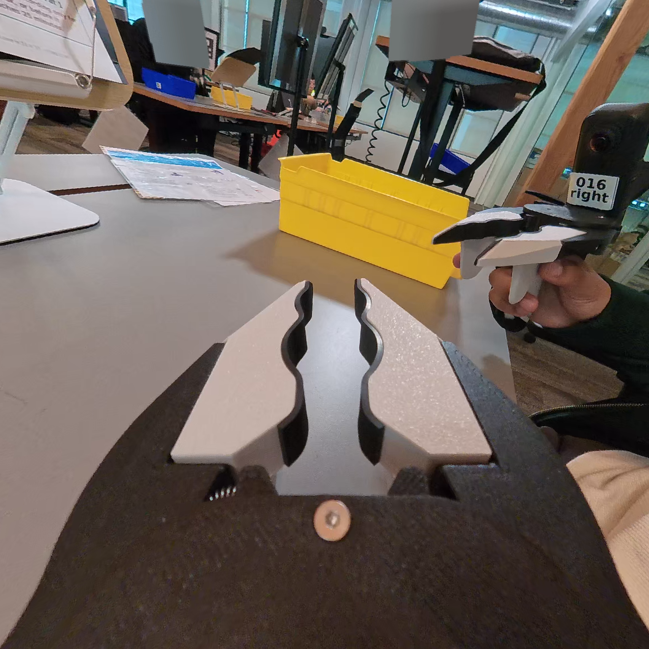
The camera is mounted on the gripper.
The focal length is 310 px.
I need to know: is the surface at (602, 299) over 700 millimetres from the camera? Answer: no
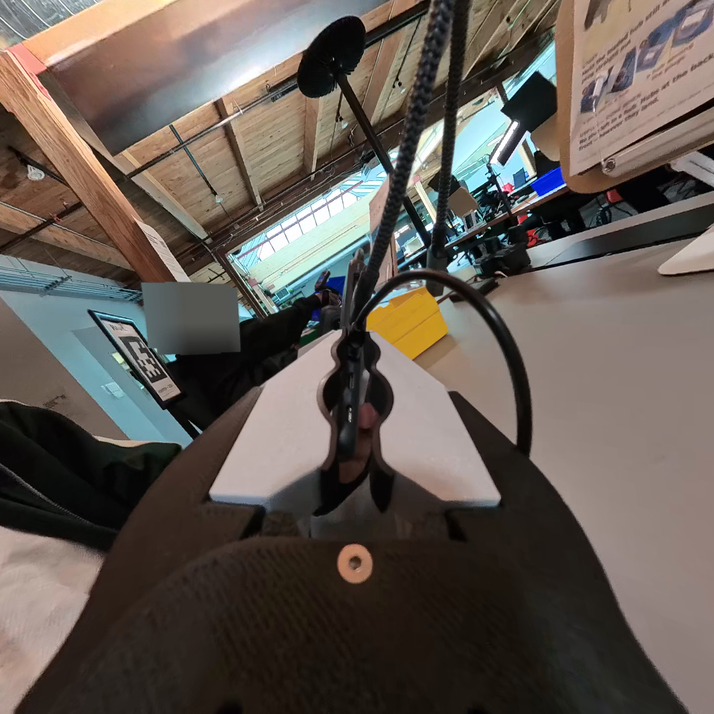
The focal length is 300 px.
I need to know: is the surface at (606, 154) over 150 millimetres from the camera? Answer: yes
